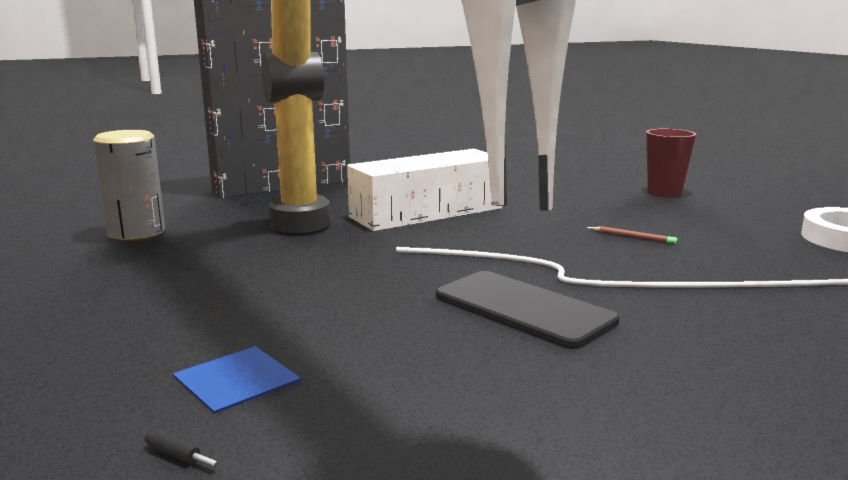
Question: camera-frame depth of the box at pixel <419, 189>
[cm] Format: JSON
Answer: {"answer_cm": 91.4}

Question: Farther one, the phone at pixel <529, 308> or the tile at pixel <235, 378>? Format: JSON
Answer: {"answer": "phone"}

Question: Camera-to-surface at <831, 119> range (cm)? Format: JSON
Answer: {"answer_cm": 170.5}

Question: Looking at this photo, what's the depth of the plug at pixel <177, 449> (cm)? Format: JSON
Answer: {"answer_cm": 45.0}

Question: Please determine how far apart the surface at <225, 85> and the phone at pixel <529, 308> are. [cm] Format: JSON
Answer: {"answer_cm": 57.6}

